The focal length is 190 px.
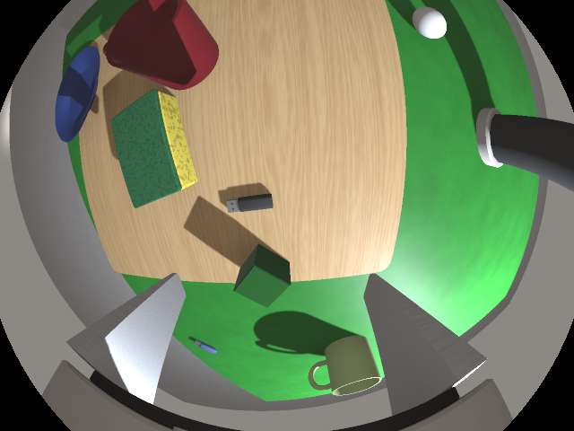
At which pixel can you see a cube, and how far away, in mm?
(263,277), 164 mm

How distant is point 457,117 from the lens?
0.147 meters

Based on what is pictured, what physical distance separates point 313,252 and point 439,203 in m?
0.175

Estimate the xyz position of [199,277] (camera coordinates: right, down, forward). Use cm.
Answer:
(-11.0, 7.9, 21.3)

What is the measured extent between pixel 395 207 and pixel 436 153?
88mm

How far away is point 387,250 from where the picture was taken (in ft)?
0.676

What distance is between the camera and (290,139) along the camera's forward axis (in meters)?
0.161

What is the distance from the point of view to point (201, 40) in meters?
0.090

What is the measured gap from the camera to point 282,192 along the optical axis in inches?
7.02

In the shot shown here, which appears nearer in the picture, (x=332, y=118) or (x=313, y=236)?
(x=332, y=118)

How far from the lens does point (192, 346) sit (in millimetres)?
280

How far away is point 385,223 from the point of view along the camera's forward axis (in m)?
0.193

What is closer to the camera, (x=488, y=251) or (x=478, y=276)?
(x=488, y=251)

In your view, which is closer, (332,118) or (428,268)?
(332,118)

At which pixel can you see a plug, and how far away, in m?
(250, 203), 0.172 m

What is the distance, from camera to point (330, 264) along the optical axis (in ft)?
0.685

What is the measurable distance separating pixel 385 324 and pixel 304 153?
0.482 ft

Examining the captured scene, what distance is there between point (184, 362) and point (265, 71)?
2.779 meters

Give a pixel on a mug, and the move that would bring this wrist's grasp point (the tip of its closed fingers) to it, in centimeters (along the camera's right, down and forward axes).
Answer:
[171, 53], offset (-6.8, -14.7, -2.0)

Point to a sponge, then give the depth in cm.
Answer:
(152, 148), 12.1 cm

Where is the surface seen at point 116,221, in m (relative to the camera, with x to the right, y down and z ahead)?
(-0.232, 0.008, 0.184)
